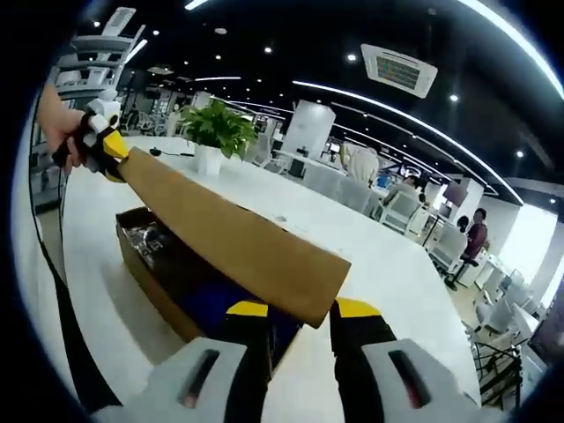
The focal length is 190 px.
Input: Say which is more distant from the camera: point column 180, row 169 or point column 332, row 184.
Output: point column 332, row 184
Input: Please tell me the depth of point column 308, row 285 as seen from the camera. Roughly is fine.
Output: 93 mm
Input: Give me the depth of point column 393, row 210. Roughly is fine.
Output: 2273 mm
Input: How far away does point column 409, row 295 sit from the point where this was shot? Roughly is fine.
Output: 425 mm
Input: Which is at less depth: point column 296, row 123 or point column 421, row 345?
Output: point column 421, row 345
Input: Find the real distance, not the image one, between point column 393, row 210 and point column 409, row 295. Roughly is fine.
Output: 2123 mm
